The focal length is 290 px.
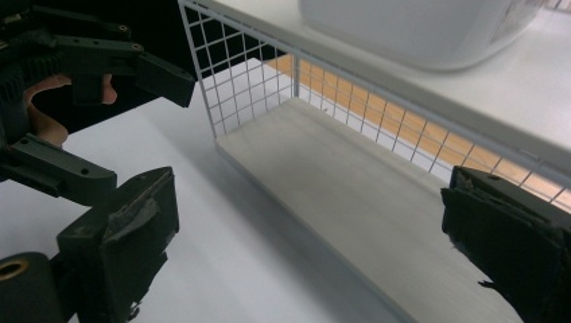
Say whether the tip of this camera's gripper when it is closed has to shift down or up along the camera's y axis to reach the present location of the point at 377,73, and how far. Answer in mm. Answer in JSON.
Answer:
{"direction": "up", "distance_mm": 54}

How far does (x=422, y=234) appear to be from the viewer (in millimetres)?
285

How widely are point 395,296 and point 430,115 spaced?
0.177 meters

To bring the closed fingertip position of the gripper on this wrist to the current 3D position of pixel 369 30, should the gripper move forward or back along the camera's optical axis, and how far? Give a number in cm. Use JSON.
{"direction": "forward", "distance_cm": 3.5}

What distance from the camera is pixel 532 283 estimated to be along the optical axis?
0.203 ft

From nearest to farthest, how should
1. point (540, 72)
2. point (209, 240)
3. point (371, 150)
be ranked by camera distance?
point (540, 72) → point (209, 240) → point (371, 150)

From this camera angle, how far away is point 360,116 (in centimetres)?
45.2

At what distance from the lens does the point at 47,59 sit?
0.523 ft

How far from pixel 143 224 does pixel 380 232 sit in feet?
0.851

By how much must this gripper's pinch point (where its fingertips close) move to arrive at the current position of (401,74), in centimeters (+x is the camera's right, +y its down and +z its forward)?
(4.8, -5.1, 2.8)

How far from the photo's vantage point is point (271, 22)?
0.640ft

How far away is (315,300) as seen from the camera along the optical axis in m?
0.262

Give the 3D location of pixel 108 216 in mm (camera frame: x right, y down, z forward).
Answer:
(-38, 12, 63)

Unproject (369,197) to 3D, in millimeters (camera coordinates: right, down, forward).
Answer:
(93, 38, 319)

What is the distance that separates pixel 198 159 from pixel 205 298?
0.610ft

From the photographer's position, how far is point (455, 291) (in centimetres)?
24.7

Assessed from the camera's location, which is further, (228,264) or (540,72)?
(228,264)

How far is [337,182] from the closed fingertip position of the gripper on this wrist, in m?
0.230

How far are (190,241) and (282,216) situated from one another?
0.334ft

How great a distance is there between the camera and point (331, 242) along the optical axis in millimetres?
284

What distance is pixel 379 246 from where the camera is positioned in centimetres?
27.8

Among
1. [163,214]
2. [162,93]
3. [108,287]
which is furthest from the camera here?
[162,93]

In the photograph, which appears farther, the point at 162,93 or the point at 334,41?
the point at 162,93

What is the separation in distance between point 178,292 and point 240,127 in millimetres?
227

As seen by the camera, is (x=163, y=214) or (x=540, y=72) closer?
(x=163, y=214)

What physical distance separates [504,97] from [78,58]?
0.740 feet

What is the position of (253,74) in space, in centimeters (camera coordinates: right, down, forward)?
(-5.7, -16.3, 54.4)
